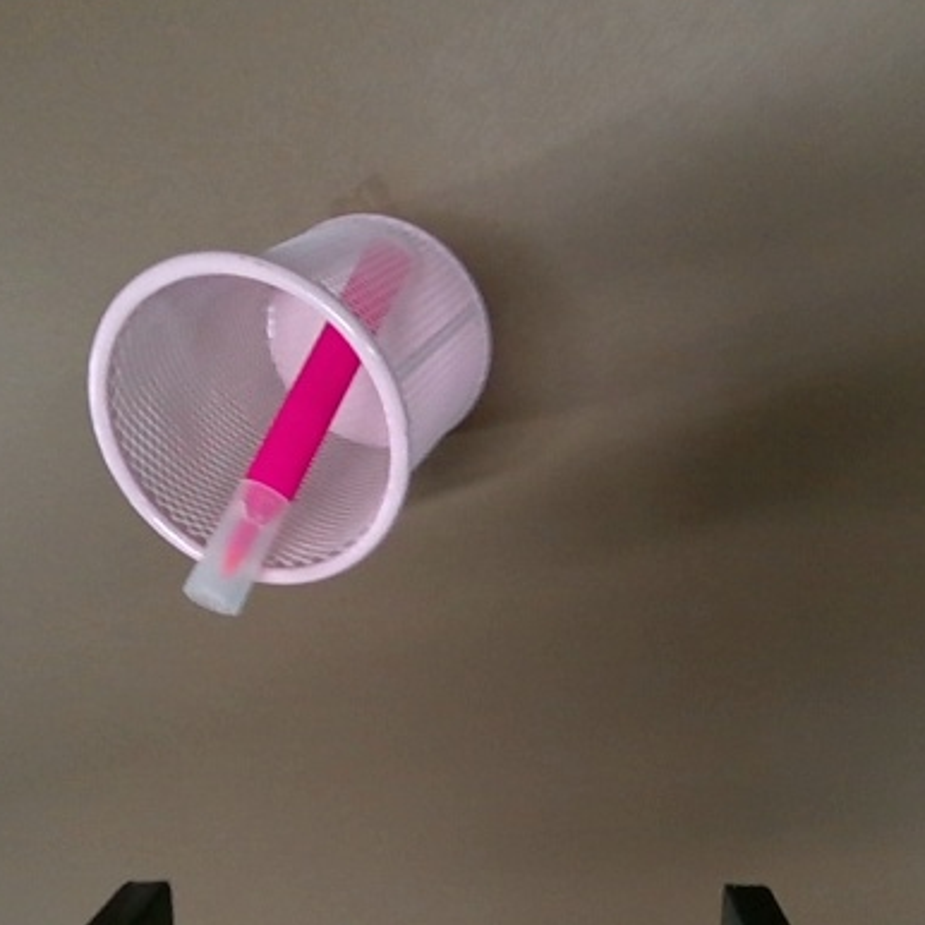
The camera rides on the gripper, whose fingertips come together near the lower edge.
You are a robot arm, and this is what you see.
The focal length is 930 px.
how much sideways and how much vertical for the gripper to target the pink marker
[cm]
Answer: Left: 6.2 centimeters, then up: 5.7 centimeters.
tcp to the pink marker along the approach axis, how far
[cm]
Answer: Roughly 8.9 centimeters.
